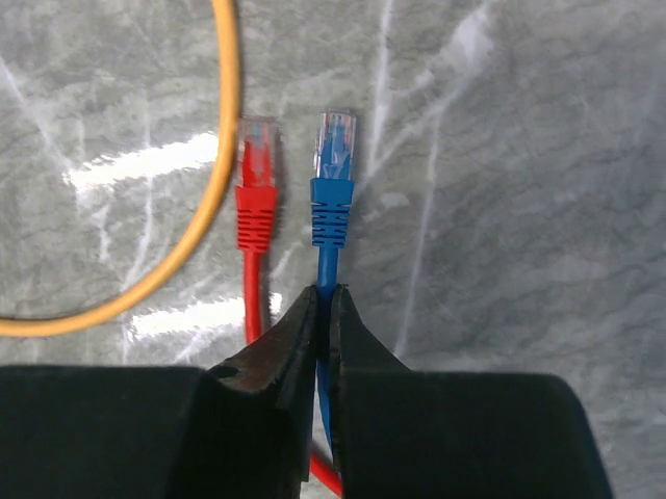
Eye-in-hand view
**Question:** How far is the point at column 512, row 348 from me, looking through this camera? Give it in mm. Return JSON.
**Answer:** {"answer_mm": 154}

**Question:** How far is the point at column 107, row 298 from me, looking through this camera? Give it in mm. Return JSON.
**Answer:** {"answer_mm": 155}

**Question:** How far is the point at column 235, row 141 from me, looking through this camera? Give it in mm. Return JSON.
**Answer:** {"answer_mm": 137}

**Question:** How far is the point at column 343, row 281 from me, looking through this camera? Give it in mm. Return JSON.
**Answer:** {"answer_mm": 150}

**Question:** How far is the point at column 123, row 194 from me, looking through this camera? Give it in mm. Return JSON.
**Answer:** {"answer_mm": 145}

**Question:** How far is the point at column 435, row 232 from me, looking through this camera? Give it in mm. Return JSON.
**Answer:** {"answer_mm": 144}

